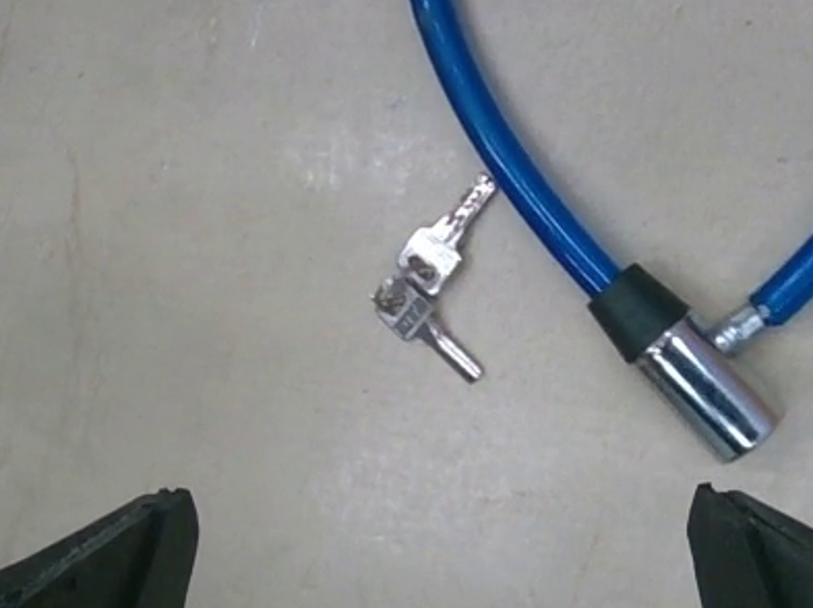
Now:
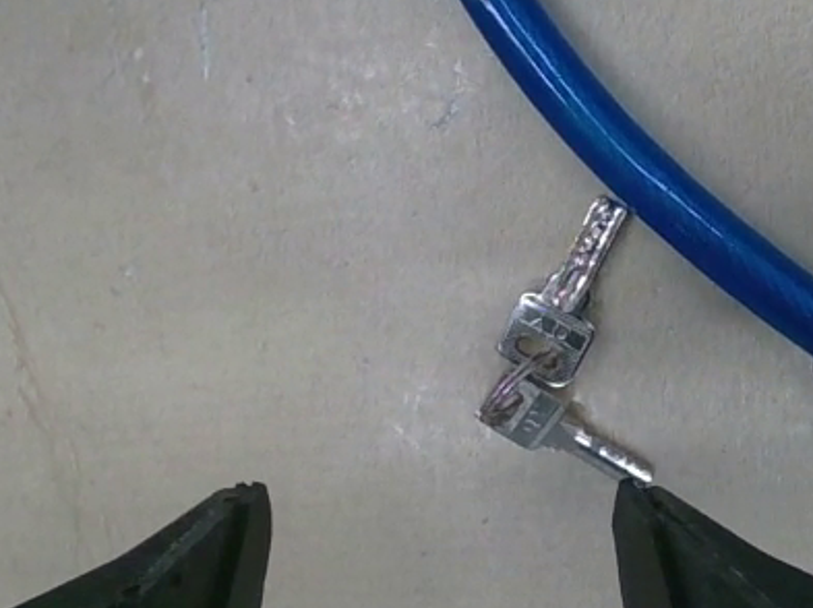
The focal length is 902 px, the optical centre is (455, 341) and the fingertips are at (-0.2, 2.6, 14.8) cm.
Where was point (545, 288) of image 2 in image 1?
[434, 227]
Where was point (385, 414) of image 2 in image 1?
[315, 299]
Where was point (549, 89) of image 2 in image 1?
[461, 100]
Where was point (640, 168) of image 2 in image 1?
[503, 154]
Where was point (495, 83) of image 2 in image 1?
[432, 87]
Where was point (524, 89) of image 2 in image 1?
[447, 96]
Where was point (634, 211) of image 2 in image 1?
[500, 188]
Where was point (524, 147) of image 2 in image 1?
[442, 132]
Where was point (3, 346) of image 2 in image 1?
[62, 204]
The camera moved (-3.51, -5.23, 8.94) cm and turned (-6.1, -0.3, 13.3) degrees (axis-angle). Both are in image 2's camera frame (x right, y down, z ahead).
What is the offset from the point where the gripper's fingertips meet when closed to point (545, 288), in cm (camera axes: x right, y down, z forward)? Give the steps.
Same point in image 1: (434, 227)
Lens distortion: small
With the camera's turn undone = (434, 227) rotated by (6.1, 0.3, -13.3) degrees = (401, 136)
Parallax in y = 136 - 288 = -152 px
Pixels from centre = 136 - 341 = -205 px
Depth = (focal length * move down - pixels from centre * move ahead) / parallax = (902 * (-5.23) - (-205) * 8.94) / (-152) = (-4717.46 - (-1832.7)) / (-152) = -2884.76 / (-152) = 19.0 cm
Right of the camera = (x - centre x) * depth / focal length = (545 - 455) * 19.0 / 902 = 1.9 cm
Down from the camera = (y - centre y) * depth / focal length = (288 - 341) * 19.0 / 902 = -1.1 cm
From the fingertips = (right, down, depth) - fingertips = (1.9, -1.1, 19.0) - (-0.2, 2.6, 14.8) = (2.1, -3.7, 4.2) cm
If I closed now, would that point be between the fingertips? no
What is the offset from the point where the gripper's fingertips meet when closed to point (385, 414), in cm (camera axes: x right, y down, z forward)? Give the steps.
Same point in image 1: (315, 299)
Lens distortion: small
With the camera's turn undone = (315, 299) rotated by (6.1, 0.3, -13.3) degrees = (301, 236)
Parallax in y = 236 - 414 = -178 px
Pixels from centre = 236 - 341 = -105 px
Depth = (focal length * move down - pixels from centre * move ahead) / parallax = (902 * (-5.23) - (-105) * 8.94) / (-178) = (-4717.46 - (-938.7)) / (-178) = -3778.76 / (-178) = 21.2 cm
Right of the camera = (x - centre x) * depth / focal length = (385 - 455) * 21.2 / 902 = -1.6 cm
Down from the camera = (y - centre y) * depth / focal length = (414 - 341) * 21.2 / 902 = 1.7 cm
From the fingertips = (right, down, depth) - fingertips = (-1.6, 1.7, 21.2) - (-0.2, 2.6, 14.8) = (-1.4, -0.9, 6.4) cm
If I closed now, would that point be between the fingertips? no
